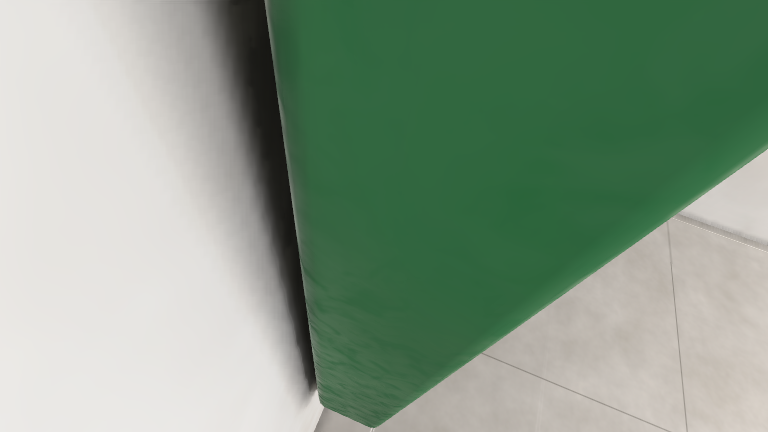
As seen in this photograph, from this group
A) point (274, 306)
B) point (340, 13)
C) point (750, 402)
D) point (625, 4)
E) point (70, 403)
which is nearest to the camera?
point (625, 4)

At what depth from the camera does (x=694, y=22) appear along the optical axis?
0.219 feet

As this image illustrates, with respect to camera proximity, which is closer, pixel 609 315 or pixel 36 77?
pixel 36 77

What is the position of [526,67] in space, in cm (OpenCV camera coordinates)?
(3.2, -3.4, 8.4)

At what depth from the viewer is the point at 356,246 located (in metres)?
0.178

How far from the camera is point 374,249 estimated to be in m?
0.173

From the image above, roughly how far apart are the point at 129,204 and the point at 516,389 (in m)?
1.686

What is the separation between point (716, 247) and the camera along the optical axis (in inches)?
81.48

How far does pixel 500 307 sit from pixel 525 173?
8.7 cm

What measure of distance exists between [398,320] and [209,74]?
0.170 metres

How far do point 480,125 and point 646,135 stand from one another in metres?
0.038

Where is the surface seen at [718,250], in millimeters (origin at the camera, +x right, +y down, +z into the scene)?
(1865, 192, 2059)

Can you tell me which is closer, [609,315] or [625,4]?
[625,4]

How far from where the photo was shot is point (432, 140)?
110 millimetres

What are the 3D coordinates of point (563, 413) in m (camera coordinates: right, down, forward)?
(0.721, 0.793, 1.483)

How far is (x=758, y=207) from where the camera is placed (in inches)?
77.47

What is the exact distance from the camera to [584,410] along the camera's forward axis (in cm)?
150.0

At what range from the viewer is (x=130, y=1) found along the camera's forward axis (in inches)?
3.63

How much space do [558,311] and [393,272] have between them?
1795 millimetres

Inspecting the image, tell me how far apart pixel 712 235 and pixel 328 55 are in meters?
2.772

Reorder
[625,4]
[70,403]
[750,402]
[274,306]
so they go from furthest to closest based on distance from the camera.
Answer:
1. [750,402]
2. [274,306]
3. [70,403]
4. [625,4]

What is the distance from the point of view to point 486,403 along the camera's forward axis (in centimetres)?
146.8

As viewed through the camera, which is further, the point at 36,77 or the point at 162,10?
the point at 162,10
